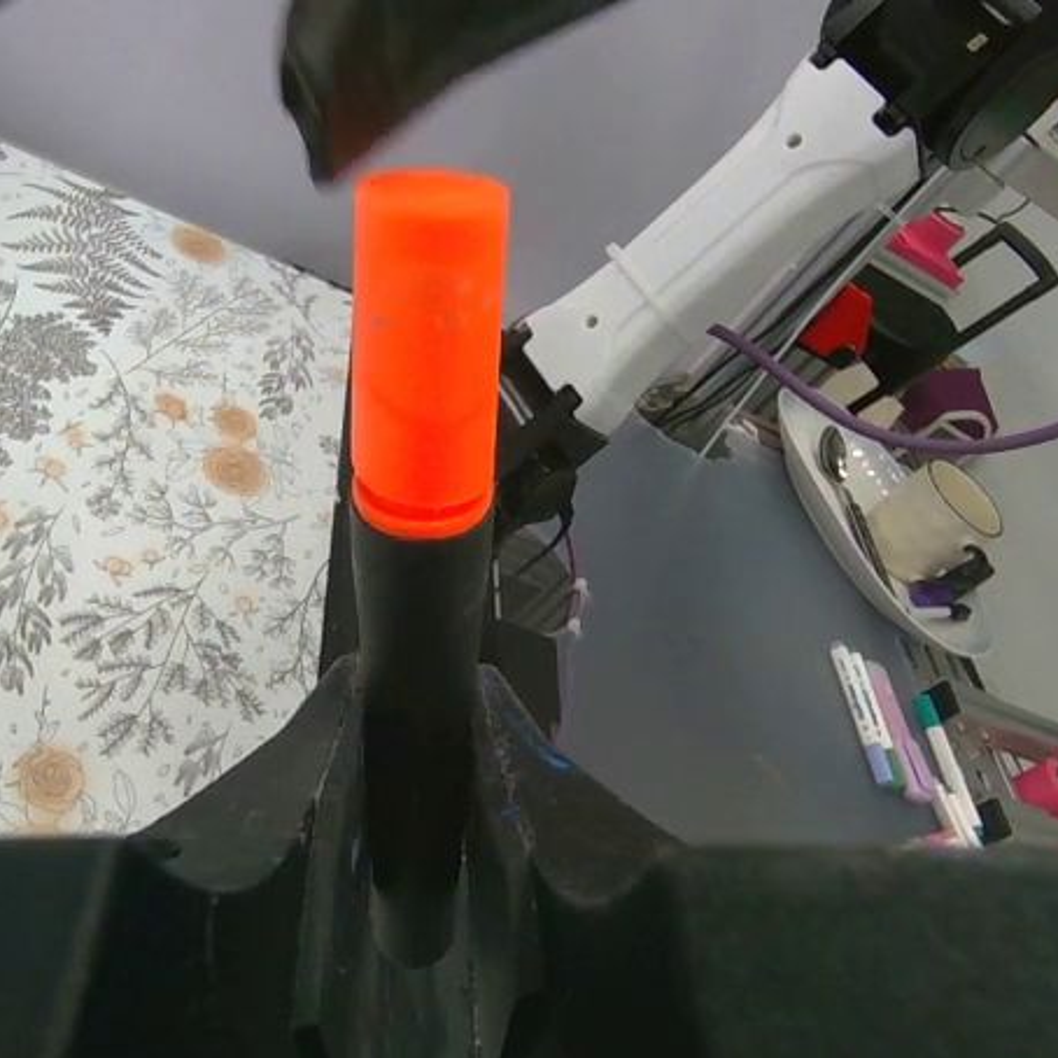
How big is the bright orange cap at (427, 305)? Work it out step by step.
True span ~ 3.6 cm
Edges: (417, 537), (434, 172)
Apparent span = sqrt((434 - 417)**2 + (537 - 172)**2) = 365 px
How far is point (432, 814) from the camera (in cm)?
11.7
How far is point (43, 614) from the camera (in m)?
0.429
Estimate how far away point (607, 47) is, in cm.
63.2
